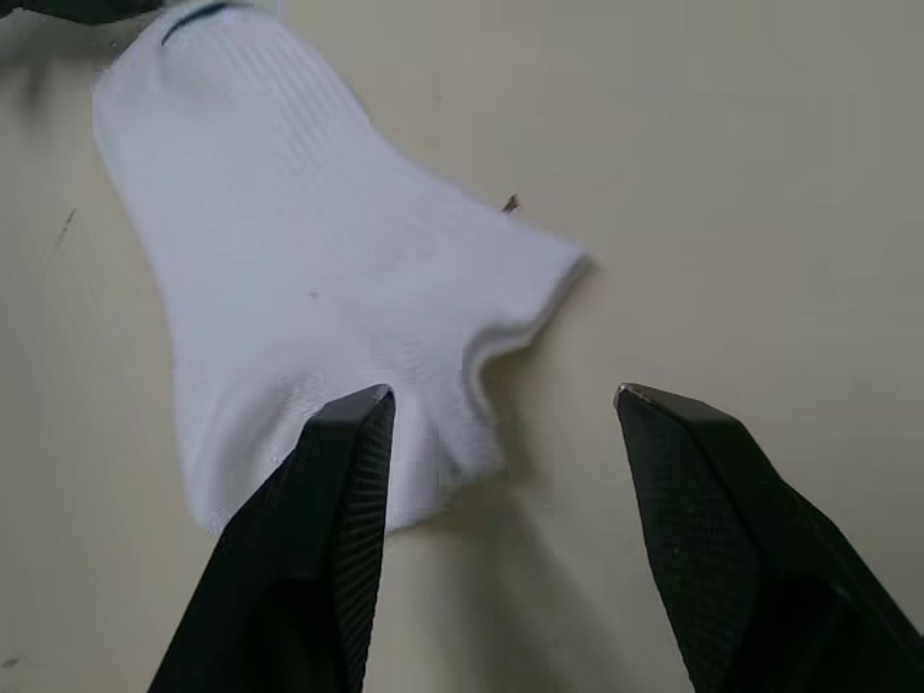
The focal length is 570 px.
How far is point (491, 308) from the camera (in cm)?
12.1
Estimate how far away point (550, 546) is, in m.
0.102
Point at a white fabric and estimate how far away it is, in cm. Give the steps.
Pixel: (325, 270)
Endpoints: (178, 432), (392, 147)
Size in the image = √((392 − 178)² + (432 − 147)²) = 356 px
Actual size ≈ 9.1 cm
Distance from the camera = focal length × actual size / size in the image = 570 × 9.1 / 356 = 14.6 cm
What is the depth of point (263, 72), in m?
0.179
